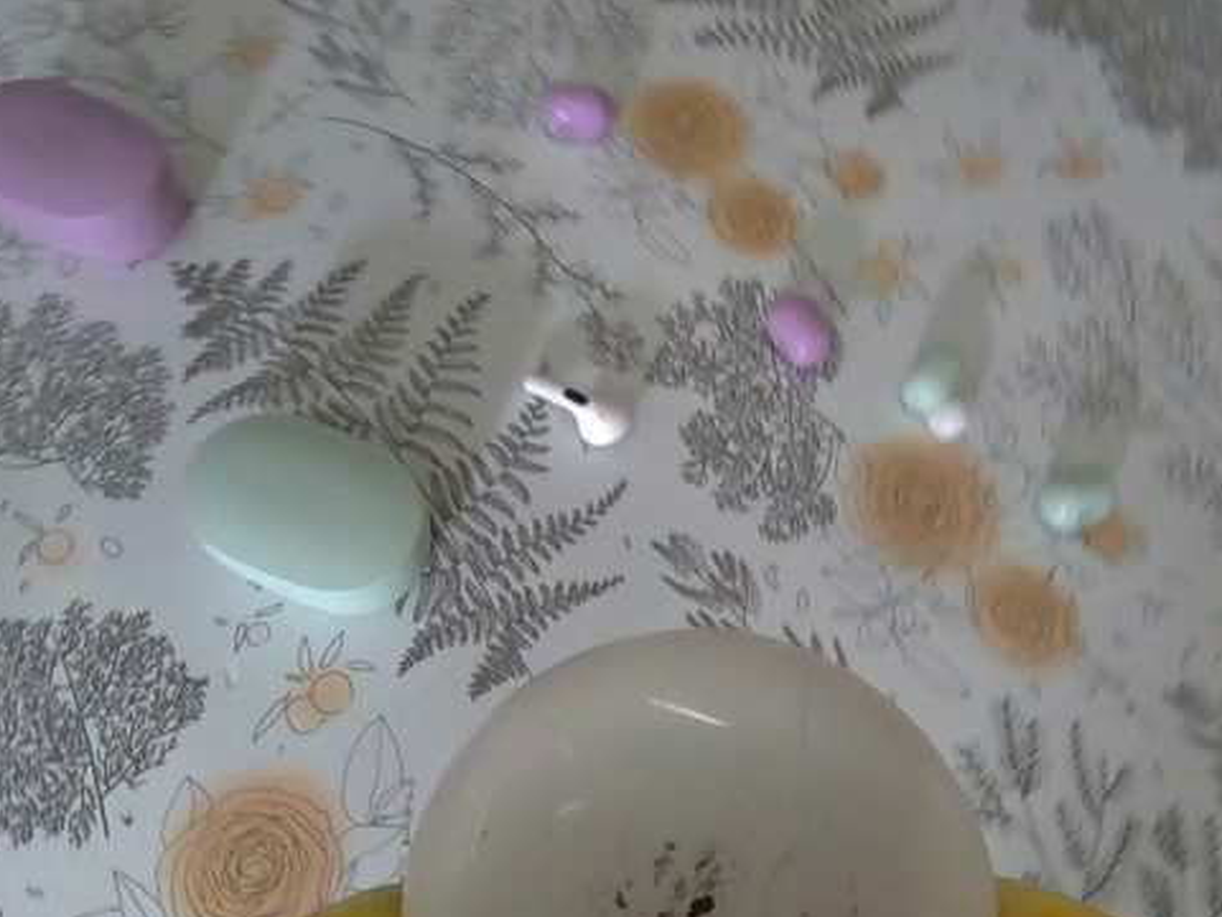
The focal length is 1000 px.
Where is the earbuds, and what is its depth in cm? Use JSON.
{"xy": [584, 411], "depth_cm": 26.6}
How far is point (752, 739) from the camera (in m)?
0.08
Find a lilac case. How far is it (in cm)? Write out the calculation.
Pixel: (64, 169)
Edge pixels: (35, 239), (99, 98)
Apparent size = sqrt((99 - 35)^2 + (239 - 98)^2) = 155 px
Real size ≈ 4.3 cm
Distance from the camera = focal length * real size / apparent size = 1000 * 4.3 / 155 = 27.7 cm
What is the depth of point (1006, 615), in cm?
27.1
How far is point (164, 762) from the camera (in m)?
0.23
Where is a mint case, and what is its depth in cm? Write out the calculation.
Pixel: (306, 508)
Edge pixels: (190, 467), (426, 556)
Apparent size = sqrt((426 - 190)^2 + (556 - 467)^2) = 252 px
Real size ≈ 6.0 cm
Distance from the camera = focal length * real size / apparent size = 1000 * 6.0 / 252 = 23.8 cm
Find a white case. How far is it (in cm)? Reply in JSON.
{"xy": [701, 897], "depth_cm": 7.4}
